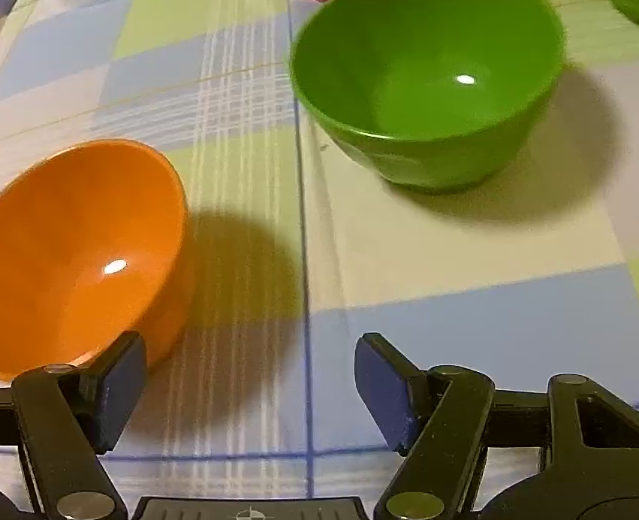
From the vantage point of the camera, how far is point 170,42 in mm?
479

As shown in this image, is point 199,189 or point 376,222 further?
point 199,189

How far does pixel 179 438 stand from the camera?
0.28 m

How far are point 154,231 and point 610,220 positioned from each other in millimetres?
257

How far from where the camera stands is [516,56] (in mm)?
292

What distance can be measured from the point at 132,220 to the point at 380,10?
0.650 feet

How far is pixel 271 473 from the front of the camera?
0.842 ft

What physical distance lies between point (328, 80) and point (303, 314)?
13.2 cm

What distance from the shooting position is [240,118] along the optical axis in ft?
1.30

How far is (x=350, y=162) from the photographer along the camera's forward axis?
34.4cm

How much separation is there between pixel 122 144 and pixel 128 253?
7.2 cm

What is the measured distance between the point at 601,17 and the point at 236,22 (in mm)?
314

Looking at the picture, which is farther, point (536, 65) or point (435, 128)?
point (435, 128)

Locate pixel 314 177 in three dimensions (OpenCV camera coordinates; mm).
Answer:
(-3, -50, 344)

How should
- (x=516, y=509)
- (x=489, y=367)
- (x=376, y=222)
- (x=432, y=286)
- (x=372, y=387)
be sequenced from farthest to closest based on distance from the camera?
(x=376, y=222)
(x=432, y=286)
(x=489, y=367)
(x=372, y=387)
(x=516, y=509)

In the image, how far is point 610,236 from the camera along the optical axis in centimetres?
27.1

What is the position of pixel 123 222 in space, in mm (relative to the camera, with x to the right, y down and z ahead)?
(-118, -22, 325)

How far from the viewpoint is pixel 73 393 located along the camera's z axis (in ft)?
0.30

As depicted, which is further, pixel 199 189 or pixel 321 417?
pixel 199 189

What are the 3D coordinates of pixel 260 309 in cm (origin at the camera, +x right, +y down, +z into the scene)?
(-3.2, 2.8, 30.8)

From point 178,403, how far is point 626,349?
0.23 metres

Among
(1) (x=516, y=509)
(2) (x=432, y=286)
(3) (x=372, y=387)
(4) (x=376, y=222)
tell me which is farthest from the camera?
(4) (x=376, y=222)

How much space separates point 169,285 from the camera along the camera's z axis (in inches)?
9.45
